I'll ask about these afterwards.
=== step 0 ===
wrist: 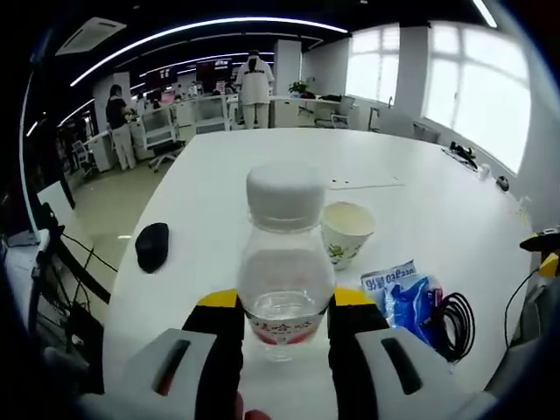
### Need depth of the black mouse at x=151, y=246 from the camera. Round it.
0.2 metres.

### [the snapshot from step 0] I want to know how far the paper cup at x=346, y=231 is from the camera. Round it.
0.2 metres.

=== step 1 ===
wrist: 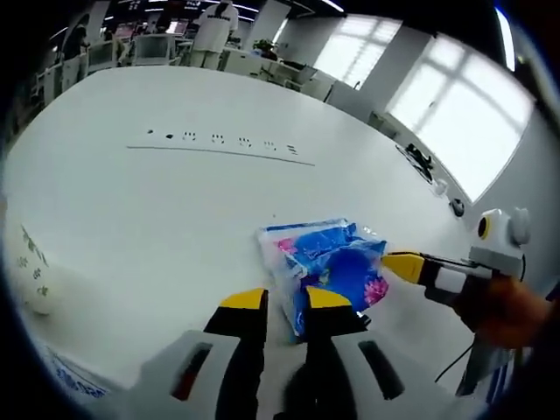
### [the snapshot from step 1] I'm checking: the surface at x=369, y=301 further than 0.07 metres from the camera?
Yes.

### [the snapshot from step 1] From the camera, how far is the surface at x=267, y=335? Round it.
0.1 metres.

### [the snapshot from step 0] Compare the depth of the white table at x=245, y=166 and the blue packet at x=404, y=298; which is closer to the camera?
The blue packet.

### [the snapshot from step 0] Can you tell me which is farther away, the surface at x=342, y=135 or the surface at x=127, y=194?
The surface at x=127, y=194.

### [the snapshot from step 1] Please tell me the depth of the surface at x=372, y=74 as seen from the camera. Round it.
2.0 metres.

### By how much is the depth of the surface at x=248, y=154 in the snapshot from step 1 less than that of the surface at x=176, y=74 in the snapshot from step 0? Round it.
1.7 metres.

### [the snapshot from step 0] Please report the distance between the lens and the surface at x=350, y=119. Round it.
2.7 metres.

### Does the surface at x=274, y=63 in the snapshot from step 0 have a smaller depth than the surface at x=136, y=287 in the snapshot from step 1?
No.

